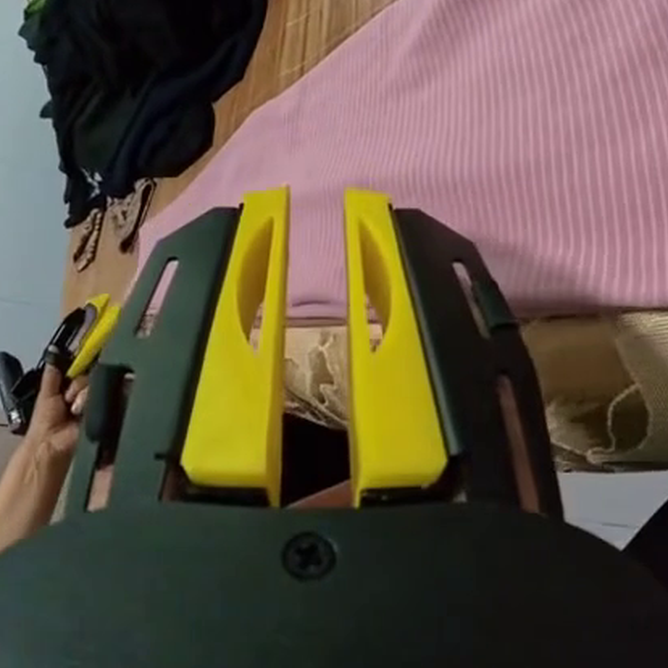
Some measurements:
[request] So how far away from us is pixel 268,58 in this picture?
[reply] 39.2 centimetres
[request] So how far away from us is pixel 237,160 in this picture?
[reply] 37.1 centimetres
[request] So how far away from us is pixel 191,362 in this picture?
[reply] 7.7 centimetres
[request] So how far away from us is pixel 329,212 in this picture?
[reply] 26.6 centimetres
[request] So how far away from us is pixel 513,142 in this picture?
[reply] 17.5 centimetres
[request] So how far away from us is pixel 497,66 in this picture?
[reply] 18.0 centimetres
